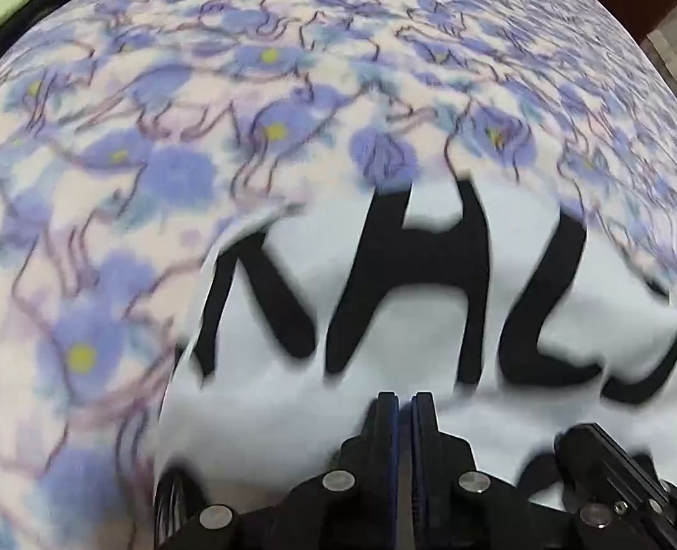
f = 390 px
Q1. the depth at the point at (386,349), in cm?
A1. 12 cm.

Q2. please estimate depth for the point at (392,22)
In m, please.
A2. 0.31 m.

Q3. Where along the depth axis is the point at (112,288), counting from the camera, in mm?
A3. 157 mm.

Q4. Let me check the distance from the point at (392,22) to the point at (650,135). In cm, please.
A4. 37 cm.

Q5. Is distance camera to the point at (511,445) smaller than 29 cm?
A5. Yes.

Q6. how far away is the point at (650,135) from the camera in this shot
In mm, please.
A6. 380 mm.

